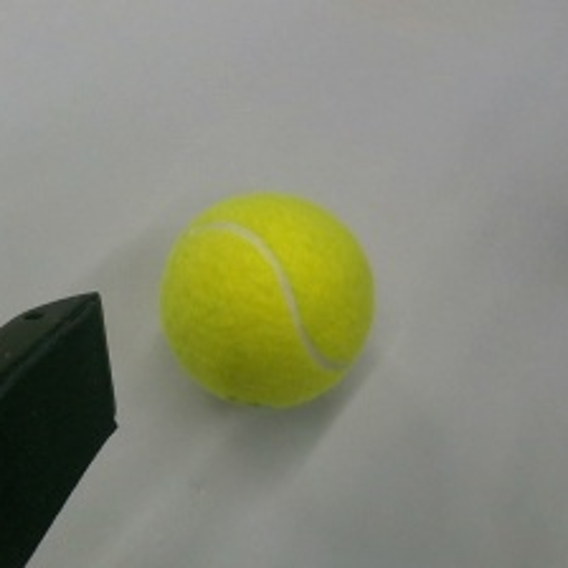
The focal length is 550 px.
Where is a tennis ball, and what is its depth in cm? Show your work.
Pixel: (270, 300)
Edge pixels: (161, 300), (374, 300)
Span in the image = 374 − 161 = 213 px
True span ≈ 6.1 cm
Distance = focal length × true span ÷ span in the image = 550 × 6.1 ÷ 213 = 15.8 cm
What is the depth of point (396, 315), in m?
0.225
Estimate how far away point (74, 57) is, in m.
0.242
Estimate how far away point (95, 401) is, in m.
0.088
